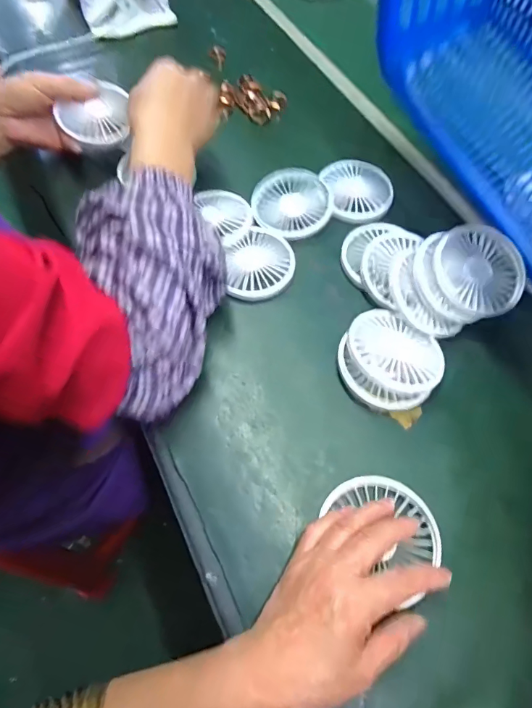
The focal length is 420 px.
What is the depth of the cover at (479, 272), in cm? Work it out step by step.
Opposite edges: (476, 224), (476, 320)
True size ≈ 9.2 cm
Size in pixels = 320 - 224 = 96 px
Depth = focal length × true size / size in pixels = 420 × 9.2 / 96 = 40.2 cm
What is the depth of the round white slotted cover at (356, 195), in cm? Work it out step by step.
Opposite edges: (320, 180), (390, 180)
True size ≈ 8.1 cm
Size in pixels = 390 - 320 = 70 px
Depth = focal length × true size / size in pixels = 420 × 8.1 / 70 = 48.6 cm
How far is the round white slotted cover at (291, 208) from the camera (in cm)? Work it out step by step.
Opposite edges: (250, 204), (332, 204)
True size ≈ 9.3 cm
Size in pixels = 332 - 250 = 82 px
Depth = focal length × true size / size in pixels = 420 × 9.3 / 82 = 47.6 cm
